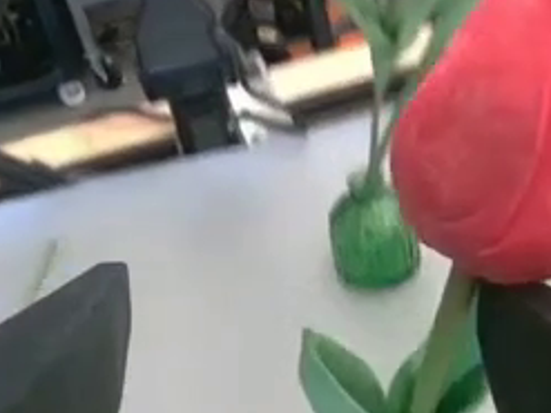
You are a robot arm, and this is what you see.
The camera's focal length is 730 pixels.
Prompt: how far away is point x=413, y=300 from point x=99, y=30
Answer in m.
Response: Just about 2.62 m.

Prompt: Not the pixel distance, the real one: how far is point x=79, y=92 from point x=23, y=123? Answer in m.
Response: It comes to 0.24 m.

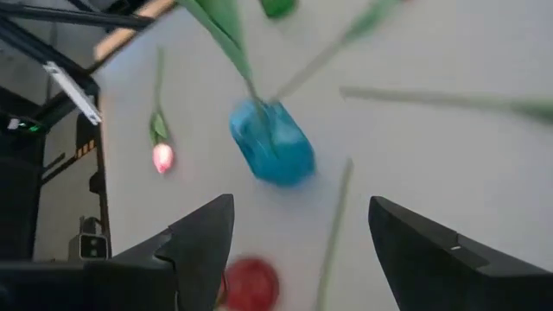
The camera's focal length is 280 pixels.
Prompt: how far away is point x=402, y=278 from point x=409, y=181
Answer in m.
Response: Just about 0.25 m.

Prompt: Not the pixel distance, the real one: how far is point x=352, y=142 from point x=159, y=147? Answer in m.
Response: It comes to 0.30 m.

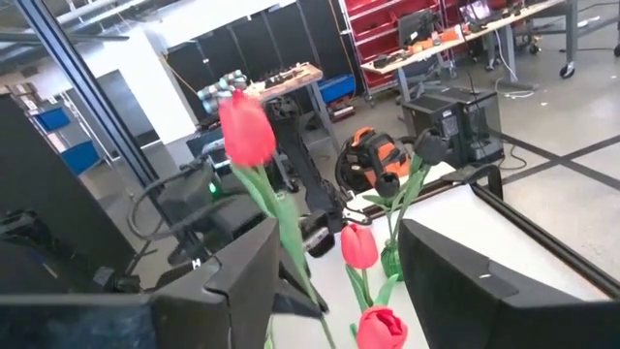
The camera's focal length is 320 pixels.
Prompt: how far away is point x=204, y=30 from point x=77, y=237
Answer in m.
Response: Just about 3.20 m.

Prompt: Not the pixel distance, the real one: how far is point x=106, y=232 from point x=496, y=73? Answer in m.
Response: It comes to 4.57 m.

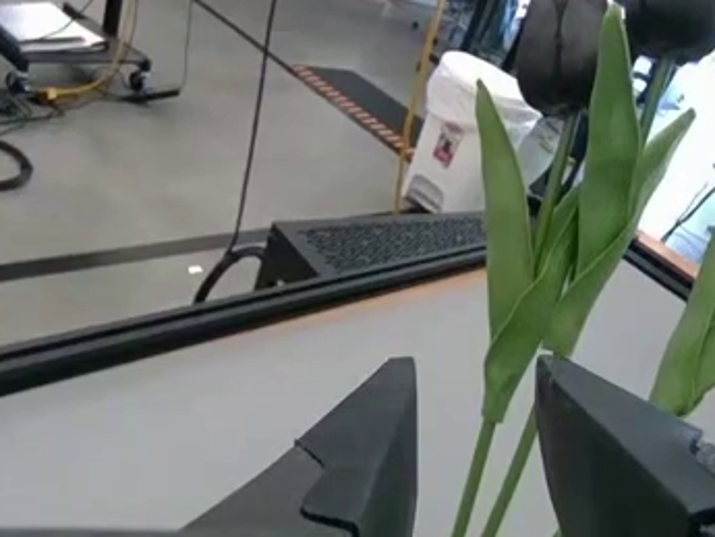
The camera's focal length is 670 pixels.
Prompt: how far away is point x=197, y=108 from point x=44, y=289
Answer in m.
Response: Just about 1.41 m.

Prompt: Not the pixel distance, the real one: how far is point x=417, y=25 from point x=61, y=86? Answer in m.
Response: It comes to 3.56 m.

